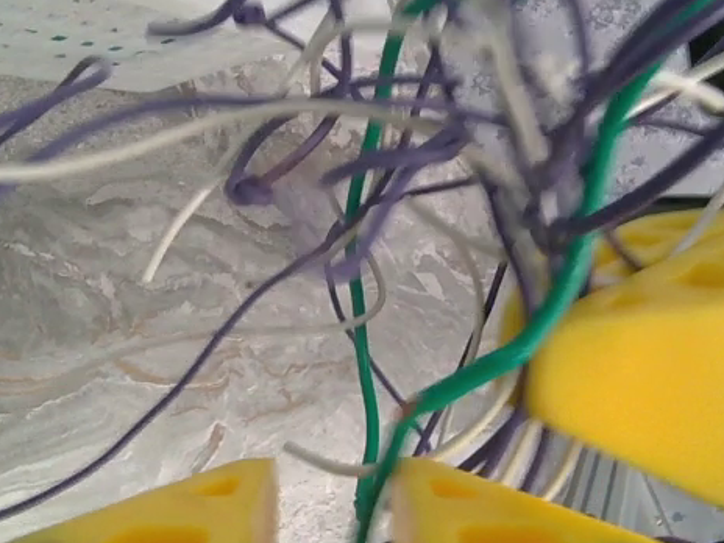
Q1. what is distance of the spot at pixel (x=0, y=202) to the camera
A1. 7.6 in.

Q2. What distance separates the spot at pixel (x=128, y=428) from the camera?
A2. 8.0 in.

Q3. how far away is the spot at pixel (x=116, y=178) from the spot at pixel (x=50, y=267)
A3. 2.0 in.

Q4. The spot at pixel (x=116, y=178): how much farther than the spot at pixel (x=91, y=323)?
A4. 1.2 in.

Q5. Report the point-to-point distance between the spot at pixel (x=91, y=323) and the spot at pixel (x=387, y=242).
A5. 8.9 in.

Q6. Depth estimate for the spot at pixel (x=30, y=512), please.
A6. 6.6 in.

